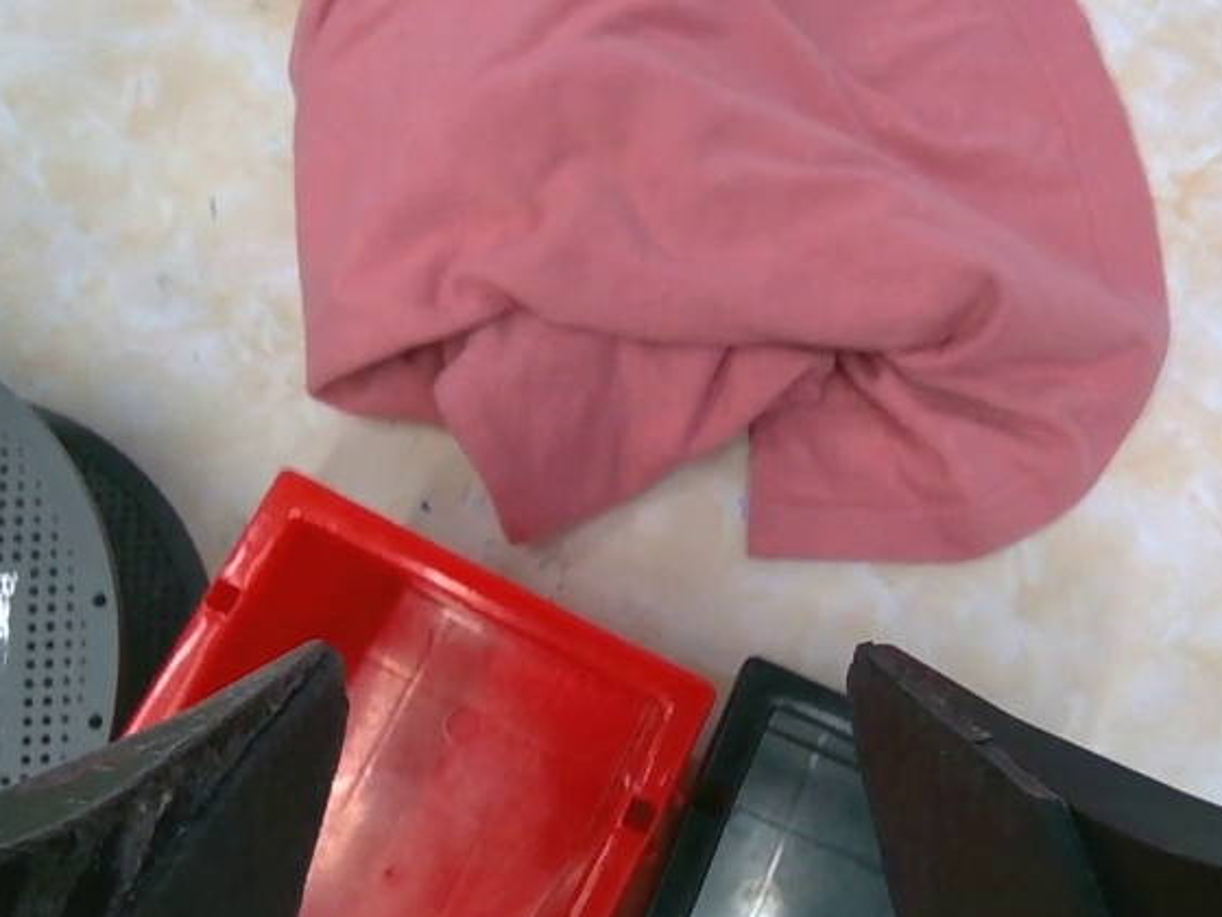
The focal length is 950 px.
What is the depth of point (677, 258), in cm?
27.1
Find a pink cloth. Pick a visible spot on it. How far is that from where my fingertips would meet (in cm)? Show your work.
Where the fingertips would meet: pixel (601, 661), depth ≈ 14.9 cm
Pink cloth: pixel (692, 219), depth ≈ 27.4 cm
Ahead = object depth - fingertip depth = 27.4 - 14.9 = 12.5 cm
Right of the fingertips ≈ 2.3 cm
Down from the fingertips ≈ -11.1 cm
Total distance = √(ahead² + right² + down²) = √(12.5² + 2.3² + (-11.1)²) = 16.9 cm
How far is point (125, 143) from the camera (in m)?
0.333
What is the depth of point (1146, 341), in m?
0.304
